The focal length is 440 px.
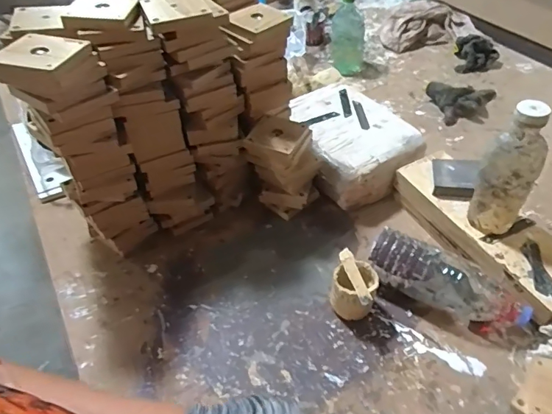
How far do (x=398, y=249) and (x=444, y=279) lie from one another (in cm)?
7.9

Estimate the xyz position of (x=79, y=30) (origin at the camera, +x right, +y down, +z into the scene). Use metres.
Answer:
(-0.246, -0.221, 0.548)

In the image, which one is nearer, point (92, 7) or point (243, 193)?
point (92, 7)

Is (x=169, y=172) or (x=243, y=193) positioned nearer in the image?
(x=169, y=172)

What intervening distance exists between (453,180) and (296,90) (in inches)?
16.28

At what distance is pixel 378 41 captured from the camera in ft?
4.101

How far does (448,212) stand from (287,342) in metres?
0.341

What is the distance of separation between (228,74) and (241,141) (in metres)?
0.113

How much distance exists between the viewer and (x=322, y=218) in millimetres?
827

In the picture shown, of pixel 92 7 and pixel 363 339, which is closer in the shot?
pixel 92 7

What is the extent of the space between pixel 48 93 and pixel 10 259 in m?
1.553

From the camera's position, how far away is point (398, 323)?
675 mm

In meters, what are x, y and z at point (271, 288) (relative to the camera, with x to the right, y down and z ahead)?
(-0.008, 0.133, 0.715)

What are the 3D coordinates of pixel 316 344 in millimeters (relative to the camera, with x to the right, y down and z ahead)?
(60, 205, 651)

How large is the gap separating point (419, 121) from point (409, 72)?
198mm

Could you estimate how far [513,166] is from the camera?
1.964ft

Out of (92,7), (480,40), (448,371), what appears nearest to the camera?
(92,7)

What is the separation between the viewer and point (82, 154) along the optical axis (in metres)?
0.584

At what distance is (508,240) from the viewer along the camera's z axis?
68.7cm

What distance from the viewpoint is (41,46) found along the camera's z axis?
20.08 inches

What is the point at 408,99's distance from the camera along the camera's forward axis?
107.1cm

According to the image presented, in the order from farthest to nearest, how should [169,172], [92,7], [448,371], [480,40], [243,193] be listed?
[480,40]
[243,193]
[169,172]
[448,371]
[92,7]

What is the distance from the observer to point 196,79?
2.084 feet
